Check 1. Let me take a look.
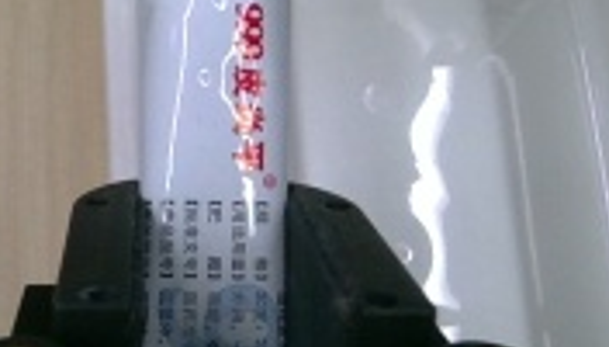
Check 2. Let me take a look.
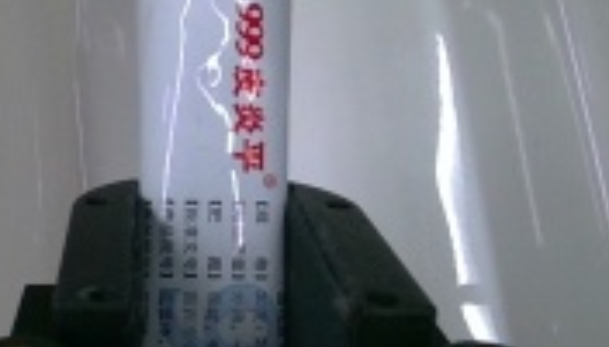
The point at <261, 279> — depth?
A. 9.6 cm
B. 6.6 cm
A. 9.6 cm

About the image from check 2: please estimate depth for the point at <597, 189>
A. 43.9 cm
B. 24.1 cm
B. 24.1 cm

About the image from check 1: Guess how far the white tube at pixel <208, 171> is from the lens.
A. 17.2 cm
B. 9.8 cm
B. 9.8 cm

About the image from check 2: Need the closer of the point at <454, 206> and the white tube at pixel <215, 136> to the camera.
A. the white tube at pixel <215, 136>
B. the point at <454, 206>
A. the white tube at pixel <215, 136>

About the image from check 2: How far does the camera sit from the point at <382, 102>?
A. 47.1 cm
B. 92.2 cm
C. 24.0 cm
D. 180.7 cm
C. 24.0 cm

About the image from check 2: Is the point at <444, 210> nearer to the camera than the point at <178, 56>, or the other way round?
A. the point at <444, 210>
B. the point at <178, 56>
B. the point at <178, 56>

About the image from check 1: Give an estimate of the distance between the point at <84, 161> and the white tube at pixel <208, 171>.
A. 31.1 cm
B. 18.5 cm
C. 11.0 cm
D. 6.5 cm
B. 18.5 cm

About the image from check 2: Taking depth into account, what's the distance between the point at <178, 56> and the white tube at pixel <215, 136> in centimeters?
1.2 cm.

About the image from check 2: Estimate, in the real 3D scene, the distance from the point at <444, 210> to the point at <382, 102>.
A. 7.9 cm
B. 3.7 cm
B. 3.7 cm

